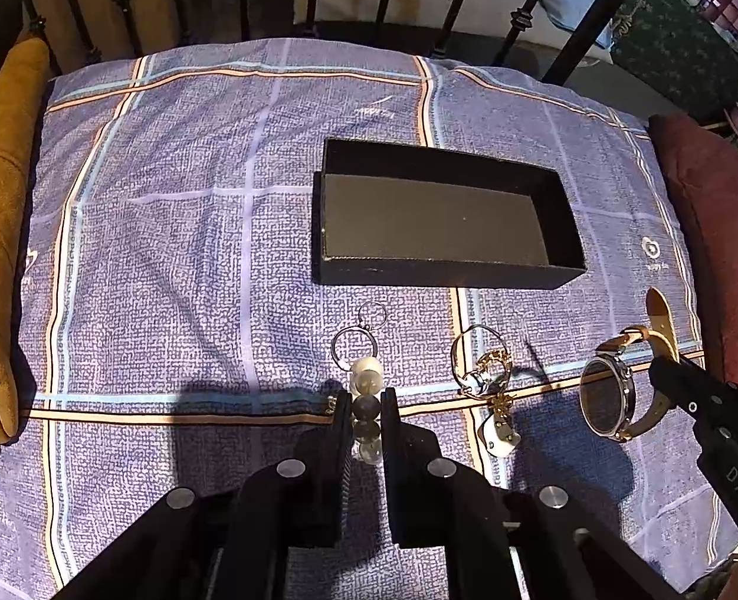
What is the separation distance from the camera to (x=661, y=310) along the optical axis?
14.3cm

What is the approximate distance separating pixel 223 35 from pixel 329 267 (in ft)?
4.243

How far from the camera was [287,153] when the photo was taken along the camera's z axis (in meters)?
0.269

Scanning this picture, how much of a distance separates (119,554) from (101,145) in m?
0.333

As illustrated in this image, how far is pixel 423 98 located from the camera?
0.304 m

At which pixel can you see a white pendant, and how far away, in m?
(498, 438), 0.226 m

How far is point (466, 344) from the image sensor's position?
0.251 metres

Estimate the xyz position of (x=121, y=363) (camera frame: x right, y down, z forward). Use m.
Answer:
(-0.165, 0.042, 0.198)

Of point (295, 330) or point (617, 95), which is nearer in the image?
point (295, 330)

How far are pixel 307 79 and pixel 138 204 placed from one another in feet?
0.643

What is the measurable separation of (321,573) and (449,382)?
0.154 meters

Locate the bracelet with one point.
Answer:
(367, 400)

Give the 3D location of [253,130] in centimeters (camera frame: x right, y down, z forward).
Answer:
(-9.6, -14.2, 26.9)

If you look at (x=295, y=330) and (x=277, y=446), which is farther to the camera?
(x=295, y=330)

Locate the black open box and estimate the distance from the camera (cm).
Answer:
[445,274], 23.9 cm

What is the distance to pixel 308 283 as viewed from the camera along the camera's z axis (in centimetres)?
24.1

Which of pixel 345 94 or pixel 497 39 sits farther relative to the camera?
pixel 497 39

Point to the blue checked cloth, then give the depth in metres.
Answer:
(191,238), 0.231 metres

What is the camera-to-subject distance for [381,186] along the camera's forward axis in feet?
0.907

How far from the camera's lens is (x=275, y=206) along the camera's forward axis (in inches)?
9.90

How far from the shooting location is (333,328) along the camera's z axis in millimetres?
235
